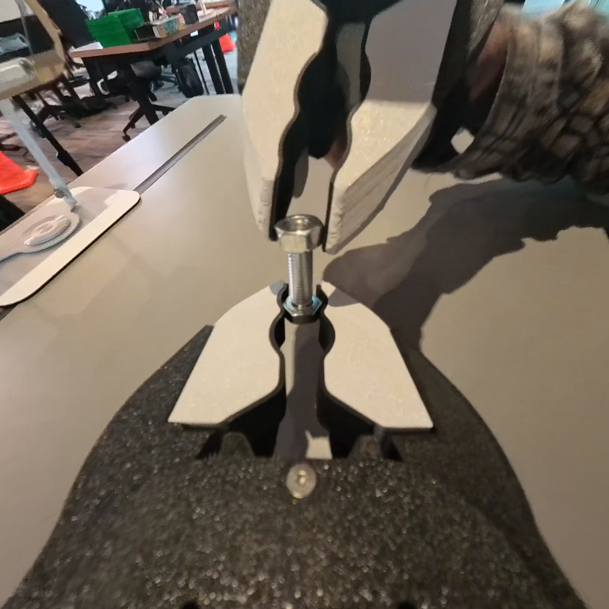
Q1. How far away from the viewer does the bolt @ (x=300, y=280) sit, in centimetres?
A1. 10.5

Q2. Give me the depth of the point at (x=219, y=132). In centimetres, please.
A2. 51.7

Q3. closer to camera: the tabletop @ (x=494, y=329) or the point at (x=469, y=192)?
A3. tabletop @ (x=494, y=329)

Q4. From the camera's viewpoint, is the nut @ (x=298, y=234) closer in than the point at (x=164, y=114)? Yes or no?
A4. yes

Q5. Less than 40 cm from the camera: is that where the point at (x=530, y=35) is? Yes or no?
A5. yes

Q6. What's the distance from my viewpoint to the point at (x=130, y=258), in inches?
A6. 12.3

